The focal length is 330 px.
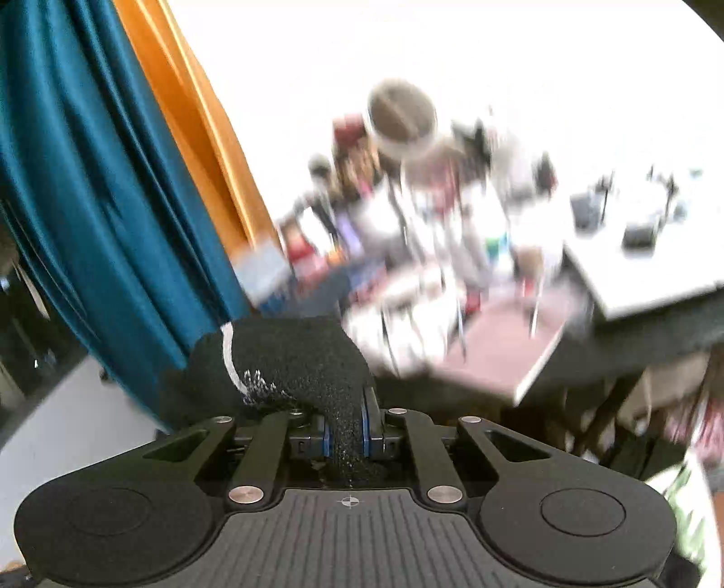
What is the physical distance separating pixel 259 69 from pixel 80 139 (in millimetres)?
622

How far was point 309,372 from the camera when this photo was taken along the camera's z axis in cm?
11.9

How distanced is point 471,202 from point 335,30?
64.6cm

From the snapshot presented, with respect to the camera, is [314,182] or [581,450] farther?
[314,182]

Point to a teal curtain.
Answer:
(104, 190)

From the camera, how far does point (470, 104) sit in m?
0.73

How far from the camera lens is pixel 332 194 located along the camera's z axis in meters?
0.85

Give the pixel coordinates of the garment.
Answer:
(281,362)

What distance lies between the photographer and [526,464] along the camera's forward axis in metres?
0.06

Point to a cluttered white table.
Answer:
(642, 271)

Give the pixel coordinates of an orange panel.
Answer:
(194, 117)

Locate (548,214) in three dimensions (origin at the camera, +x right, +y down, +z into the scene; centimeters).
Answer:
(43.4, -21.6, 60.9)

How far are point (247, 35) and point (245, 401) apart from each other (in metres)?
1.15

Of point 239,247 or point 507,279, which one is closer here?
point 507,279

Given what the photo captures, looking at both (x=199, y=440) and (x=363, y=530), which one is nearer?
(x=363, y=530)

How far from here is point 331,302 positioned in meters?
0.65

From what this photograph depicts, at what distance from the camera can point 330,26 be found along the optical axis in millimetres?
708

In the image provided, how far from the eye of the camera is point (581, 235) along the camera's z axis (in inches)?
22.44

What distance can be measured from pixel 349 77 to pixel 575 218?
0.70 metres

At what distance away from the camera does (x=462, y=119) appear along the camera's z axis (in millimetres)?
742

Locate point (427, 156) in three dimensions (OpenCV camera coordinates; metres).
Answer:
(0.203, -0.393, 0.760)
